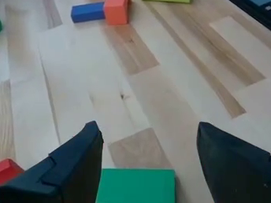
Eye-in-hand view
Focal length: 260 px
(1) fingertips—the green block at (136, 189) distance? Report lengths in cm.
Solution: My estimate: 10.3 centimeters.
